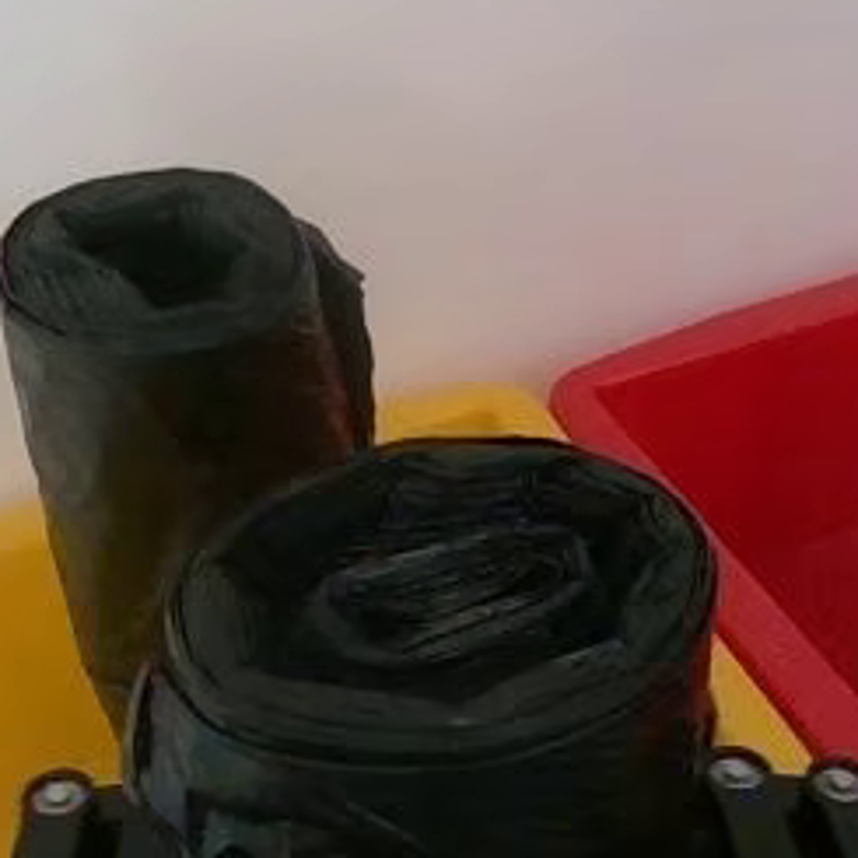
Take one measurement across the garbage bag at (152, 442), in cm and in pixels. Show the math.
Physical size ≈ 4.7 cm
Opposite edges: (36, 468), (368, 396)
Size in pixels = √((368 − 36)² + (468 − 396)²) = 340 px
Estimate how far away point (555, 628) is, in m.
0.130
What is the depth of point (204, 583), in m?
0.136
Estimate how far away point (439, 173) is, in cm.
29.1
